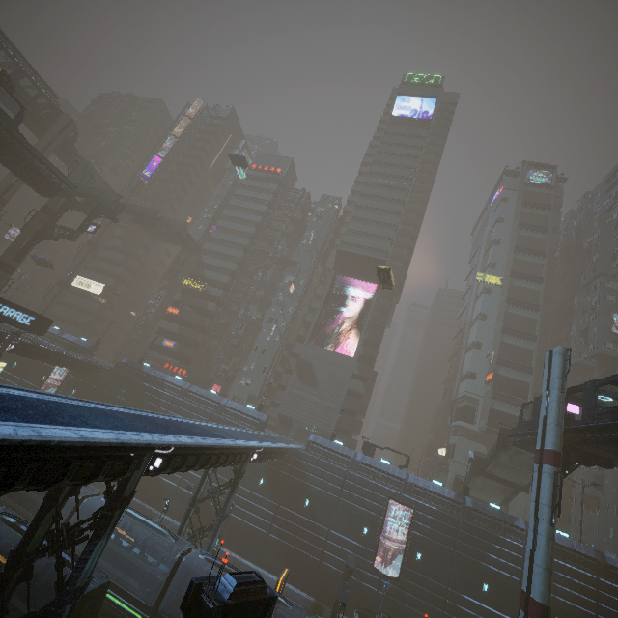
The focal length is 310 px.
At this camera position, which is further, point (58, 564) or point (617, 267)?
point (617, 267)

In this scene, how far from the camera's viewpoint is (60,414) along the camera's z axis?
9383 millimetres

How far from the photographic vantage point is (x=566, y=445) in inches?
883

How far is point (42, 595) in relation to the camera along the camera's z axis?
575 inches

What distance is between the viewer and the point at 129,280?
2717 inches

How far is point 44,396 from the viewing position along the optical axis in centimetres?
1092

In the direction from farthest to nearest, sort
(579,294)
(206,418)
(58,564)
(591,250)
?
(591,250)
(579,294)
(206,418)
(58,564)

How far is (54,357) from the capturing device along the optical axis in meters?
37.9

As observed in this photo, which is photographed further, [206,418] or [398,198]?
[398,198]

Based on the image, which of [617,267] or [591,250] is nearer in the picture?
[617,267]

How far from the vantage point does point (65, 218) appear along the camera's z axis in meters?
79.9

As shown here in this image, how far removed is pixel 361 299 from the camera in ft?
245

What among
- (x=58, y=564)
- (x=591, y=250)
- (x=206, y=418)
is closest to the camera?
(x=58, y=564)

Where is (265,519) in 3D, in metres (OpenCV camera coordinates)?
(-4.85, 23.19, 34.12)

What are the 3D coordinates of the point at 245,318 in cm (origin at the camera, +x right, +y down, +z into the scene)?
(-1203, 174, 5875)

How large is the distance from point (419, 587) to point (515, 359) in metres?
38.5

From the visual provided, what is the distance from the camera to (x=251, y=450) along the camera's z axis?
23.0 meters

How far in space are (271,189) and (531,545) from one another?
66.9 m

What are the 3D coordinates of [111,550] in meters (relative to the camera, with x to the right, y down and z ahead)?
(-13.83, 16.94, 21.64)

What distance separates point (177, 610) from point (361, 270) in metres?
48.7

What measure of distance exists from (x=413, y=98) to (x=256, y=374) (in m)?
66.8

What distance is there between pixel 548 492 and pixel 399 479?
52.7 feet

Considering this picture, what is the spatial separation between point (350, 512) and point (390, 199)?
5212 centimetres
